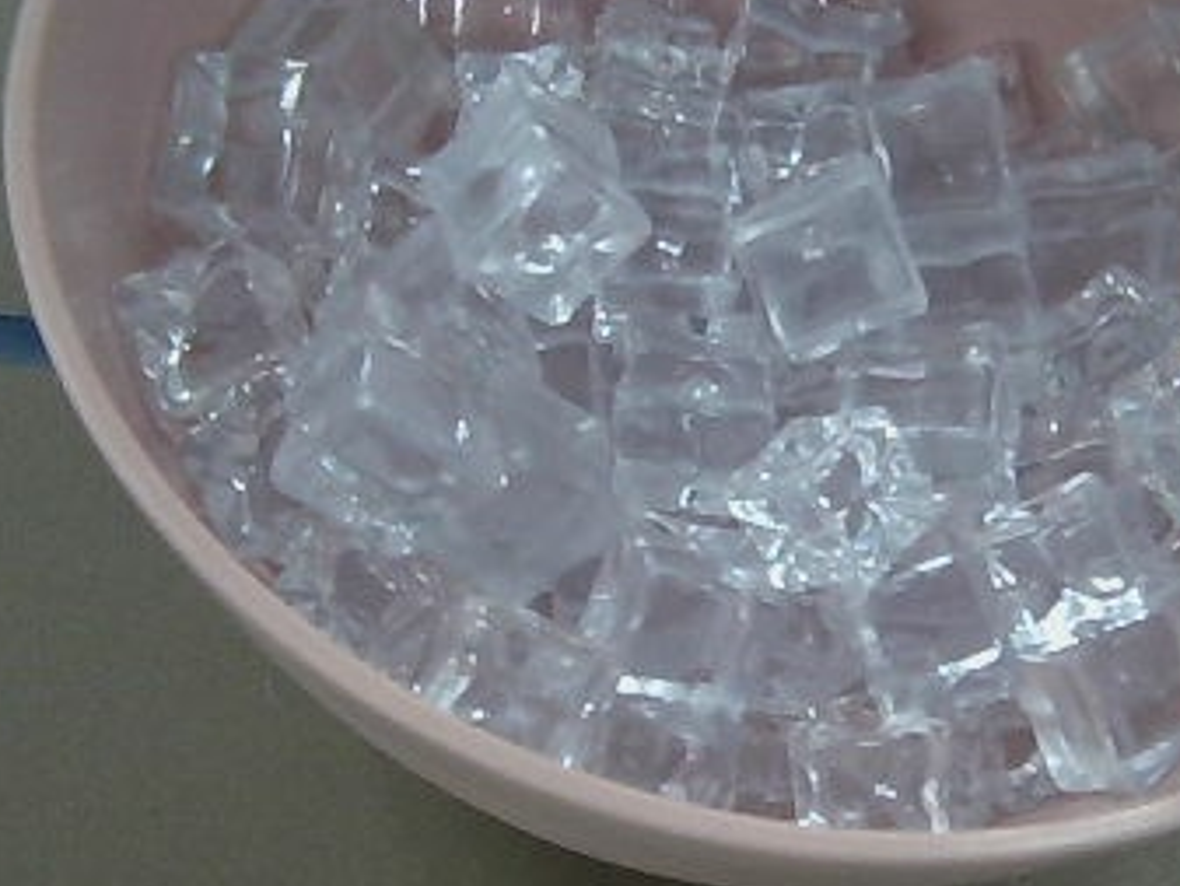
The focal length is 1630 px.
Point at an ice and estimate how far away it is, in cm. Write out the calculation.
Location: (817, 246)
Endpoints: (795, 184), (860, 331)
Apparent span = √((860 − 795)² + (331 − 184)²) = 161 px
Actual span ≈ 2.4 cm
Distance = focal length × actual span / apparent span = 1630 × 2.4 / 161 = 24.3 cm
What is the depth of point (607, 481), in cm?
22.2
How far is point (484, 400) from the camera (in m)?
0.217
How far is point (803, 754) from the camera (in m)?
0.208
